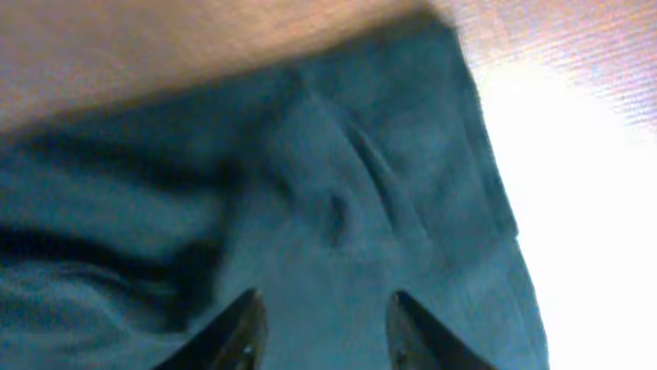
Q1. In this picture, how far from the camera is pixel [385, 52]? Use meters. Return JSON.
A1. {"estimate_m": 0.127}

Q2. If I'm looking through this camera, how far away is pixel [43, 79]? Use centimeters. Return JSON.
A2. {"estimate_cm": 13.1}

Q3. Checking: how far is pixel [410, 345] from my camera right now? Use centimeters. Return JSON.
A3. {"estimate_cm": 7.3}

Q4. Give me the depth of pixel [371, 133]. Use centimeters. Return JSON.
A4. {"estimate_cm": 13.9}

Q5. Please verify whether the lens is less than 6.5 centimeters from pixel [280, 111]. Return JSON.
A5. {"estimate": false}

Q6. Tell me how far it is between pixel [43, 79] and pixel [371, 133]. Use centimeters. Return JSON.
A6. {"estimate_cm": 13.3}

